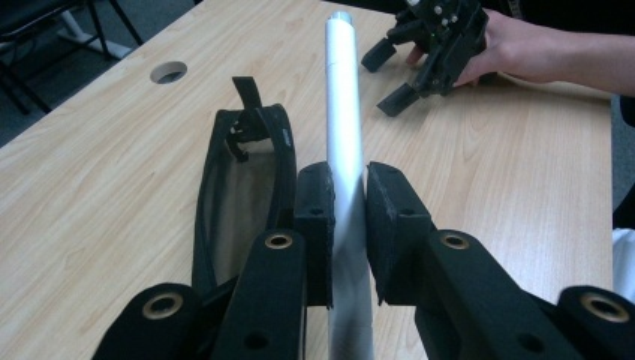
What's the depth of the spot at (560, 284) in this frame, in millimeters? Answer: Around 250 mm
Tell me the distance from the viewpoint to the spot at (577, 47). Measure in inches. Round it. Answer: Around 12 in
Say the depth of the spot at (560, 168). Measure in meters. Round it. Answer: Around 0.31 m
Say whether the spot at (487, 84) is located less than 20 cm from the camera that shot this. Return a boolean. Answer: False
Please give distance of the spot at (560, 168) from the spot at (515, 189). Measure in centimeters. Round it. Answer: Around 6 cm
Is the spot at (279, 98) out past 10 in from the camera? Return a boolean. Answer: True
